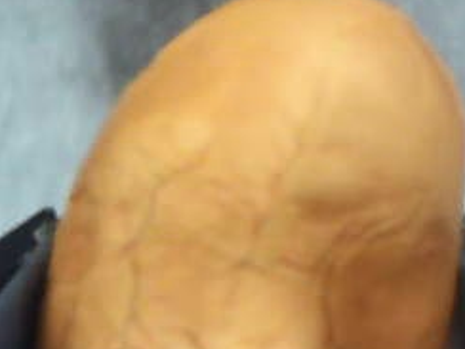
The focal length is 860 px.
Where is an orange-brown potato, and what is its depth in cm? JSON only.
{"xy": [254, 262], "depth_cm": 9.1}
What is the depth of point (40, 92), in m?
0.157
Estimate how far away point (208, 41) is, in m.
0.106
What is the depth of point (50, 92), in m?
0.156
